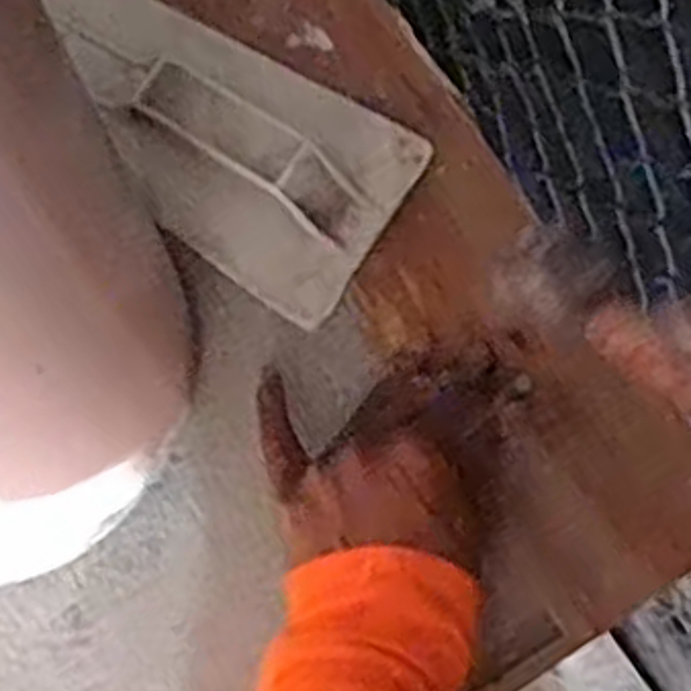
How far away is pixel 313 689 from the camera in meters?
0.46

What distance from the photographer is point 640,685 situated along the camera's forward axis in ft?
4.42

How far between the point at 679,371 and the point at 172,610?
0.29m

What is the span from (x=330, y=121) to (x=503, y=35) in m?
0.29

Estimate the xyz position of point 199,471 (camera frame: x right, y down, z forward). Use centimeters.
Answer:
(-7.1, 6.1, 58.1)

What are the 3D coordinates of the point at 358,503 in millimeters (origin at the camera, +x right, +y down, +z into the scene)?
(6, 68, 512)

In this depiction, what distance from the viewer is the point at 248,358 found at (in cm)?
58.9

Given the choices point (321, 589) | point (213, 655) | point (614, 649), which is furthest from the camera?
point (614, 649)

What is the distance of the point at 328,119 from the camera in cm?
59.8

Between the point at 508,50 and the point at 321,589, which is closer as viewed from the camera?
the point at 321,589

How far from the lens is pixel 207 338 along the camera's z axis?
23.25 inches

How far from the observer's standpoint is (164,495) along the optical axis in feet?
1.89

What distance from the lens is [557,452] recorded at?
573mm

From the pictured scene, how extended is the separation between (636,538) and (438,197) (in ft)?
0.64

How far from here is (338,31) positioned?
2.037 ft

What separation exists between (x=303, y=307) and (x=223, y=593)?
14.4 centimetres

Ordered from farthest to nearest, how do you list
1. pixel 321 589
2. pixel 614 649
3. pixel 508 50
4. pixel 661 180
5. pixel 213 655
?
pixel 614 649, pixel 508 50, pixel 661 180, pixel 213 655, pixel 321 589

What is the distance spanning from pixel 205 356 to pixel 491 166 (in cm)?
17.6

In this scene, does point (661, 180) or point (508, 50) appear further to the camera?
point (508, 50)

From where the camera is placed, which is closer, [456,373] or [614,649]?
[456,373]

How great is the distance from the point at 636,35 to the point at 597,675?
869 millimetres

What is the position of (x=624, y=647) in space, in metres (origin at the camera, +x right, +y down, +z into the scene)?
(0.318, 0.343, 1.366)

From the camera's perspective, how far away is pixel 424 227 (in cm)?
59.6
